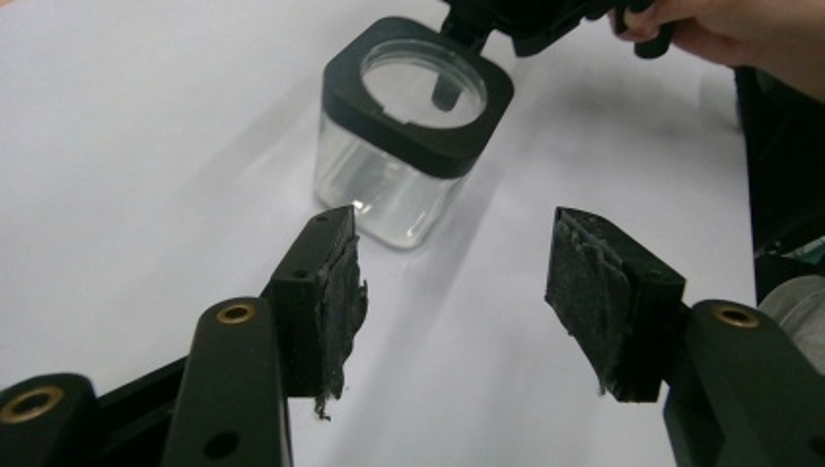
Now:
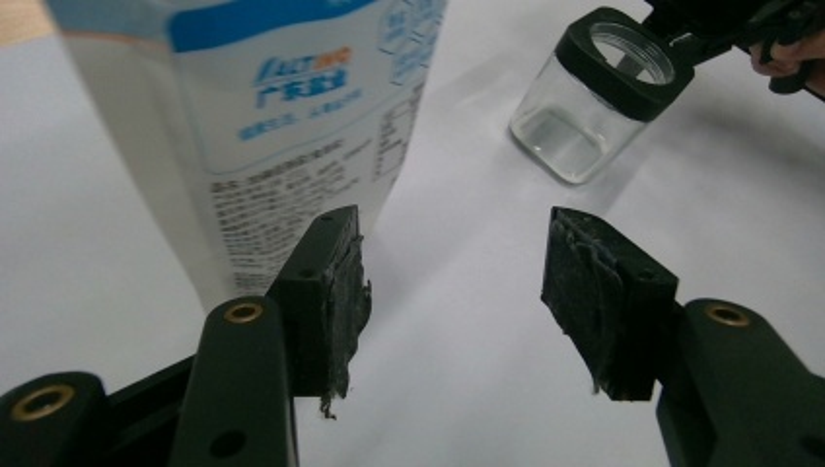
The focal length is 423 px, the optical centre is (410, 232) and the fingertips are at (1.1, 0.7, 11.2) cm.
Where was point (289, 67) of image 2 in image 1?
out of view
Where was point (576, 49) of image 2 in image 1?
[345, 104]
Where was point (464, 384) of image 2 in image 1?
out of view
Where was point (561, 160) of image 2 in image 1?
[391, 217]
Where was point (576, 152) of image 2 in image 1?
[409, 200]
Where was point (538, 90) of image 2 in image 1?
[327, 149]
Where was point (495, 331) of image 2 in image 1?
out of view
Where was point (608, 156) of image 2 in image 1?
[435, 215]
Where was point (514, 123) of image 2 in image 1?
[321, 183]
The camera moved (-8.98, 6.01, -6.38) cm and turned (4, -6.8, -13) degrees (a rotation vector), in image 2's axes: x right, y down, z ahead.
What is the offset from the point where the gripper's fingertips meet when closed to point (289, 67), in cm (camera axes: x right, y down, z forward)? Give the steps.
Same point in image 1: out of view, so can't triangulate
Depth ≈ 9.4 cm
Right of the camera = (x - centre x) · depth / focal length = (289 - 410) · 9.4 / 423 = -2.7 cm
Down from the camera = (y - centre y) · depth / focal length = (67 - 232) · 9.4 / 423 = -3.7 cm
From the fingertips = (right, down, depth) - fingertips = (-2.7, -3.7, 9.4) - (1.1, 0.7, 11.2) = (-3.8, -4.4, -1.8) cm
If I closed now, would that point be between the fingertips? no
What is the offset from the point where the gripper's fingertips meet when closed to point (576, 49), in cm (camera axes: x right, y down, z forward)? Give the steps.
Same point in image 1: (345, 104)
Lens distortion: small
With the camera's turn undone = (345, 104) rotated by (-4, 6.8, 13) degrees = (422, 131)
Parallax in x = 422 - 576 = -154 px
Pixels from centre = 422 - 410 = 12 px
Depth = (focal length · move right - pixels from centre · move ahead) / parallax = (423 · (-8.98) - 12 · (-6.38)) / (-154) = (-3798.54 - (-76.56)) / (-154) = -3721.98 / (-154) = 24.2 cm
Right of the camera ≈ 9.6 cm
Down from the camera ≈ -10.6 cm
From the fingertips = (right, down, depth) - fingertips = (9.6, -10.6, 24.2) - (1.1, 0.7, 11.2) = (8.5, -11.3, 13.0) cm
If I closed now, would that point be between the fingertips? no
